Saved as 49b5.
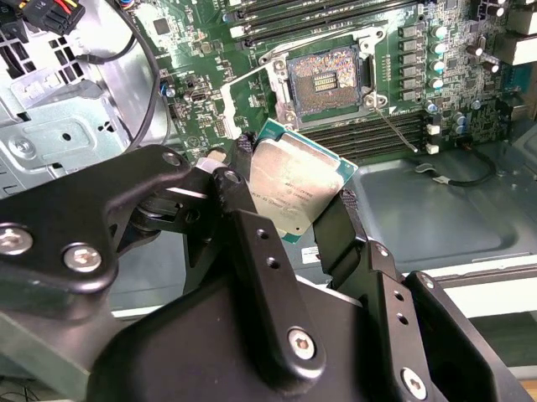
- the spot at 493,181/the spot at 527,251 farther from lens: spot at 493,181
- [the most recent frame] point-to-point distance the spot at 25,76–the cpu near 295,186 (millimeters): 213
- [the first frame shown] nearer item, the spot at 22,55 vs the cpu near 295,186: cpu near 295,186
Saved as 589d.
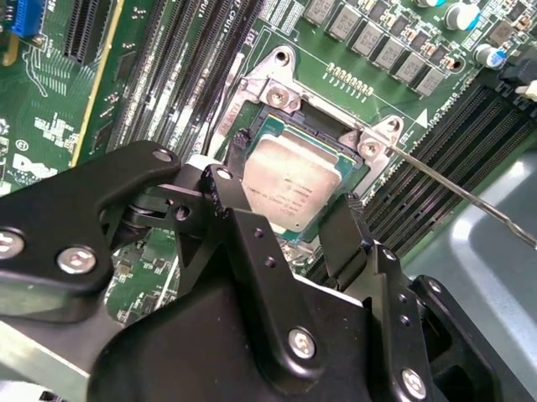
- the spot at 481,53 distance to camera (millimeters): 125
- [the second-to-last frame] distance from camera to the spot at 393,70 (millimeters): 278
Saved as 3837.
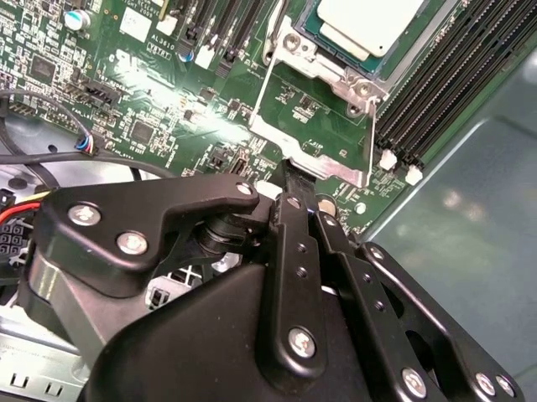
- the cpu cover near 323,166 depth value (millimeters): 171
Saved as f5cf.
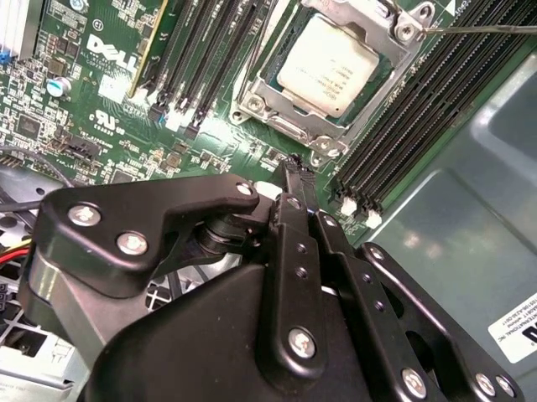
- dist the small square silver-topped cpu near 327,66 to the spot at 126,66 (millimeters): 106
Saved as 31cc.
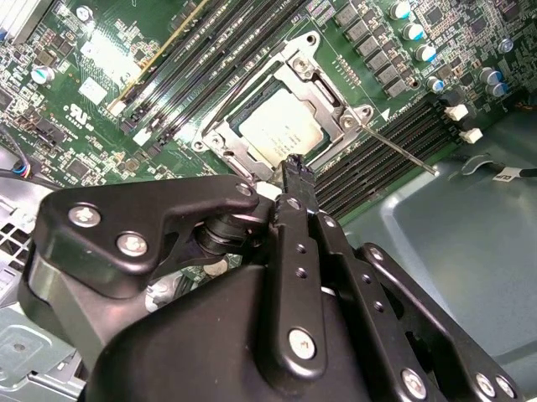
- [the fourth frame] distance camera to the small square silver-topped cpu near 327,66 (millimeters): 170
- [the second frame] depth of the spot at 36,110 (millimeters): 138
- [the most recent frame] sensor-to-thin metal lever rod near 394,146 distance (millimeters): 215
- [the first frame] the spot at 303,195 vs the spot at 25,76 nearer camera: spot at 303,195
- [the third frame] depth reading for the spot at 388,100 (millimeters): 188
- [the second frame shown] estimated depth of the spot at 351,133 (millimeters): 143
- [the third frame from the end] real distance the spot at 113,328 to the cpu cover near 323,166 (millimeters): 130
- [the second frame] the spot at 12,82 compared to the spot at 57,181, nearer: spot at 57,181
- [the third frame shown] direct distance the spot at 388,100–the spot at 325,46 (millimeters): 49
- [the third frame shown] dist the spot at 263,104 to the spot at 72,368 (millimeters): 182
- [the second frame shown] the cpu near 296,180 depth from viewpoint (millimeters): 149
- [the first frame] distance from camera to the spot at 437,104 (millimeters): 293
